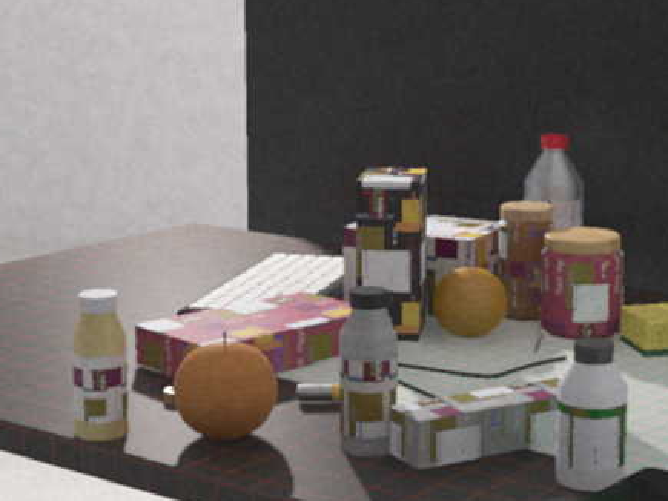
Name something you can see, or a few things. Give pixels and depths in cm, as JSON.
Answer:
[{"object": "bottle", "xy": [591, 418], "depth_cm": 112.4}, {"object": "box", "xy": [475, 424], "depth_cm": 120.2}]

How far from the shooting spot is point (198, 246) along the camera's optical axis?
2.050 m

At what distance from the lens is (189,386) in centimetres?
123.9

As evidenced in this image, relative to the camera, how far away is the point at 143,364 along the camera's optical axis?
147.4cm

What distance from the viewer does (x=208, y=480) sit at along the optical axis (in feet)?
3.888

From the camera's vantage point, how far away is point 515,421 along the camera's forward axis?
4.002 ft

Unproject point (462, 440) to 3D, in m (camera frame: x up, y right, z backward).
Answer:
(-0.147, 0.100, -1.199)

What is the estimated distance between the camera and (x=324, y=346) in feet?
4.869

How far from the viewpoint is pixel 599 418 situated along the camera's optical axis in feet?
3.688

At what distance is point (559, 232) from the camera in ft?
5.184

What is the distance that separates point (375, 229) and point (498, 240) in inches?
6.62

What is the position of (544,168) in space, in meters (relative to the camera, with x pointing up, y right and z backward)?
(0.095, 0.242, -1.765)
